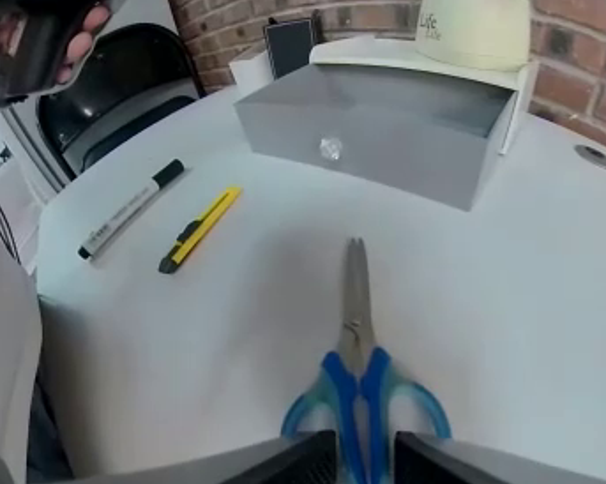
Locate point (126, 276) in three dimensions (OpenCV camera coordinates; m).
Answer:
(-0.151, 0.022, 0.217)

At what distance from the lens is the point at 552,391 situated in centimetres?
7.7

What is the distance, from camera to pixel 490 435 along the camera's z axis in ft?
0.247

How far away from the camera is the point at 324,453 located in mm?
80

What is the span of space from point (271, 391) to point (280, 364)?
0.014 m

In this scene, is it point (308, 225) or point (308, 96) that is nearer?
point (308, 225)

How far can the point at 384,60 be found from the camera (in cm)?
26.2

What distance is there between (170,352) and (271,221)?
0.379 feet

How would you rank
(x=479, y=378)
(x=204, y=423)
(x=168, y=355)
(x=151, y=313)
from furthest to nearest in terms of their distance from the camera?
(x=151, y=313) → (x=168, y=355) → (x=204, y=423) → (x=479, y=378)

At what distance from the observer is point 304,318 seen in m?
0.144

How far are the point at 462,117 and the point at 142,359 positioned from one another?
0.350m

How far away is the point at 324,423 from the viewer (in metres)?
0.108

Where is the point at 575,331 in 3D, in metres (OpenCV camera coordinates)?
(0.148, 0.042, 0.092)

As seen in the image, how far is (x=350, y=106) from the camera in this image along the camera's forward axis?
13.16 inches

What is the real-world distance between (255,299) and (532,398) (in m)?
0.162

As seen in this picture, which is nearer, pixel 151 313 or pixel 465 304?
pixel 465 304

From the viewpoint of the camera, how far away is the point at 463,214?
173mm

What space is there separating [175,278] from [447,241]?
0.634 ft

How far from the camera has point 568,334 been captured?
0.093 meters

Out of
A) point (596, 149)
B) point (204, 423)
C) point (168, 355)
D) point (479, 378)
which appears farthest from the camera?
point (596, 149)

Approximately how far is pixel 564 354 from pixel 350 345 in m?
0.117

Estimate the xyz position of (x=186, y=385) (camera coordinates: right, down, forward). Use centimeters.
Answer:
(-6.8, 7.5, 13.3)

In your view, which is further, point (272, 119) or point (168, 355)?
point (272, 119)
